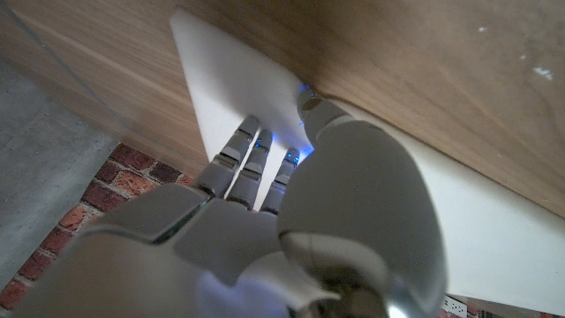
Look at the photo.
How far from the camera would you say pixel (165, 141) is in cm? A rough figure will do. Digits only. 40
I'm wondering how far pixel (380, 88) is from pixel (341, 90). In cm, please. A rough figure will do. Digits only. 2
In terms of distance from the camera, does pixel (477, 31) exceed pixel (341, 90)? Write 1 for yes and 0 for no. 0
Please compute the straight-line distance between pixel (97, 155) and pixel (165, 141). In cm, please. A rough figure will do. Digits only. 51
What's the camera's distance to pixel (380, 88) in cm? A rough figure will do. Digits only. 10
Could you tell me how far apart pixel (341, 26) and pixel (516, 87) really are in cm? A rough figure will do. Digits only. 7
